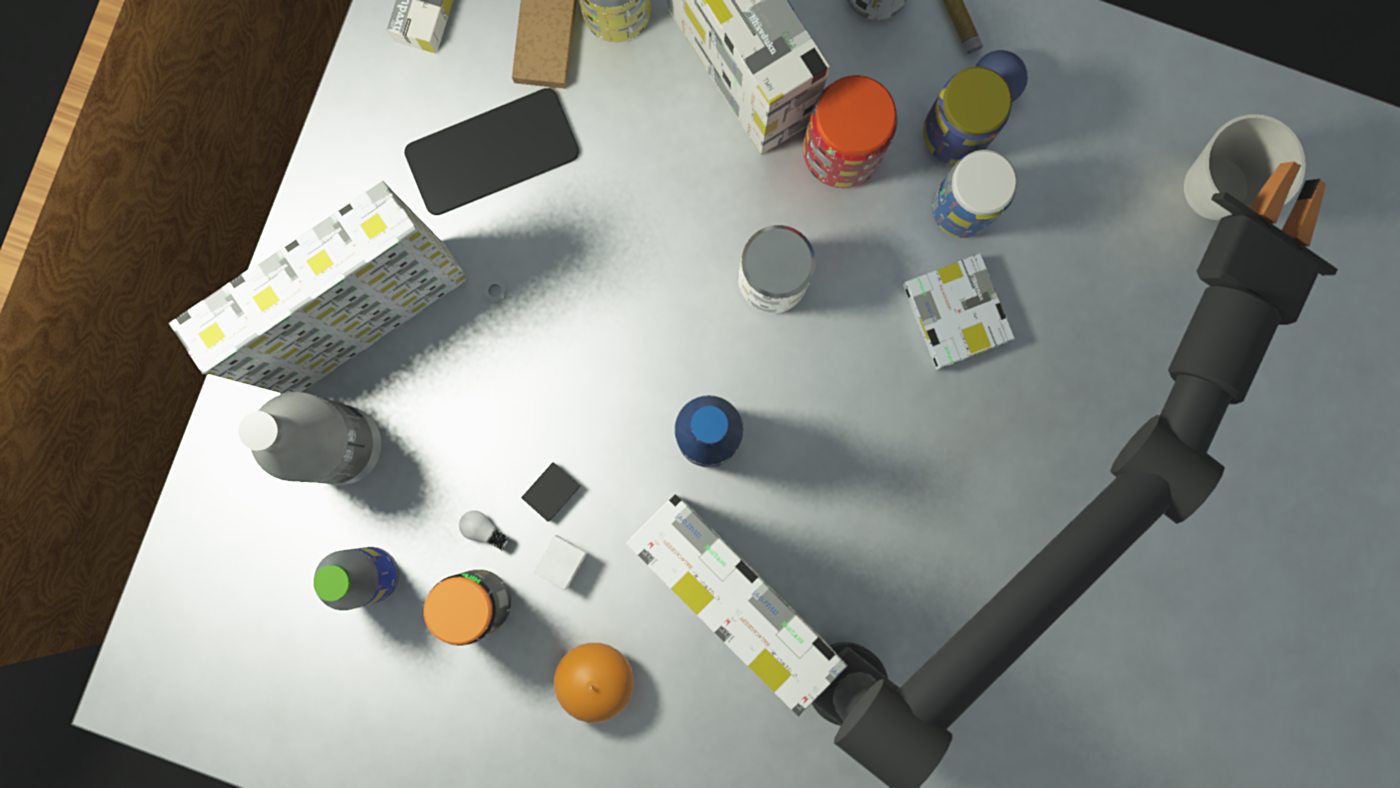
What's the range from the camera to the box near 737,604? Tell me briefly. Around 129 centimetres.
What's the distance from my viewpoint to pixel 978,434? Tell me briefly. 159 centimetres.
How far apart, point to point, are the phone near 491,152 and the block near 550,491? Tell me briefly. They're about 33 centimetres apart.
